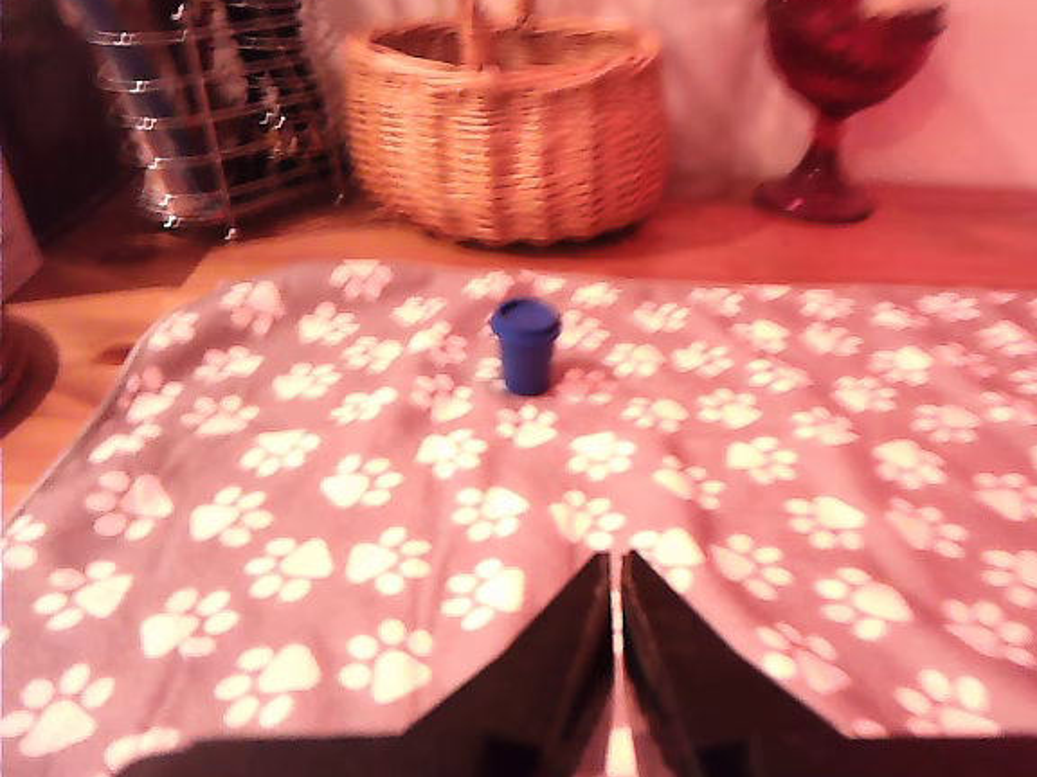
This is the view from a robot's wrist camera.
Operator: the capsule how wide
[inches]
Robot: about 1.0 in
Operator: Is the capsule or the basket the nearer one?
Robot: the capsule
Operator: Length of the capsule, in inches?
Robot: about 1.9 in
